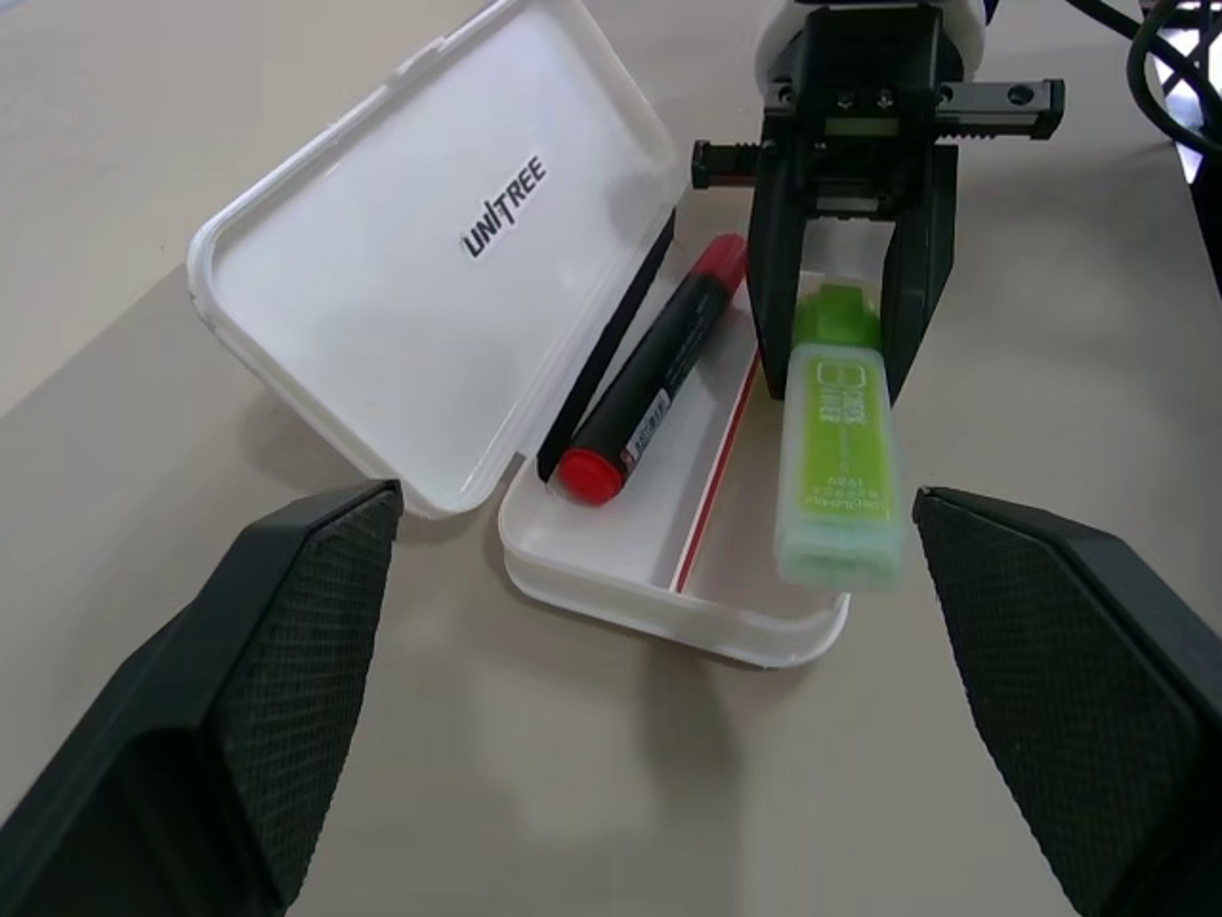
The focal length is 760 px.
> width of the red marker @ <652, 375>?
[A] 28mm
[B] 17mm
[B] 17mm
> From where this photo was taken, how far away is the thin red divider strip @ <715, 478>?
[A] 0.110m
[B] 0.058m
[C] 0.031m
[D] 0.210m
[D] 0.210m
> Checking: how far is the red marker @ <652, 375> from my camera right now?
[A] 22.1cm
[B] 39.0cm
[A] 22.1cm
